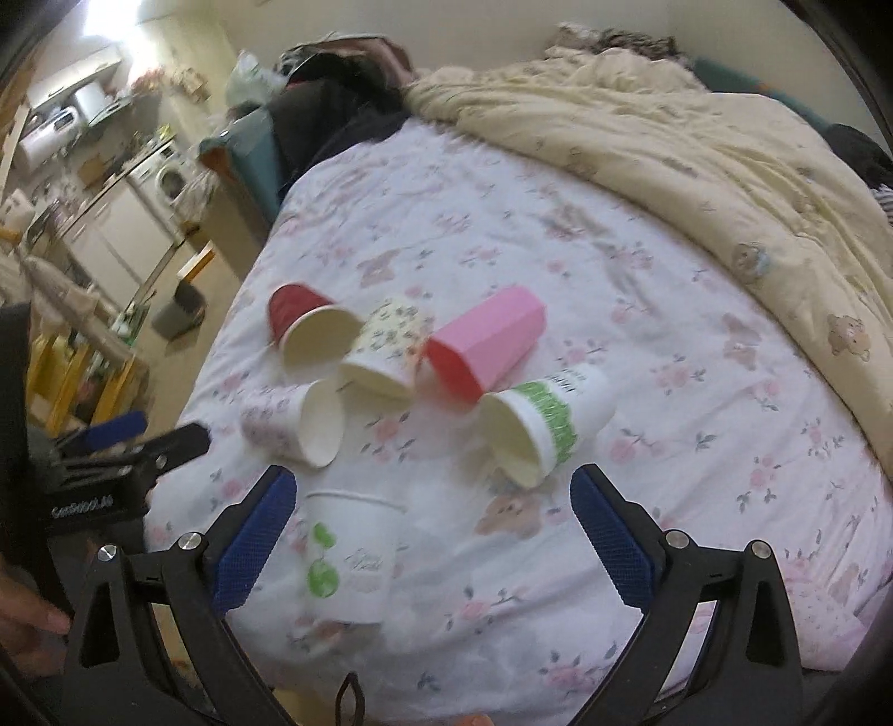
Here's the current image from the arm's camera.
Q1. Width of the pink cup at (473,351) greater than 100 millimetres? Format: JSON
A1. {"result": false}

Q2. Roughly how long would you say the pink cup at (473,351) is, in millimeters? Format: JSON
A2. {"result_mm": 109}

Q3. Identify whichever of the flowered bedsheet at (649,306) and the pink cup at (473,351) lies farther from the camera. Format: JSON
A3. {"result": "flowered bedsheet"}

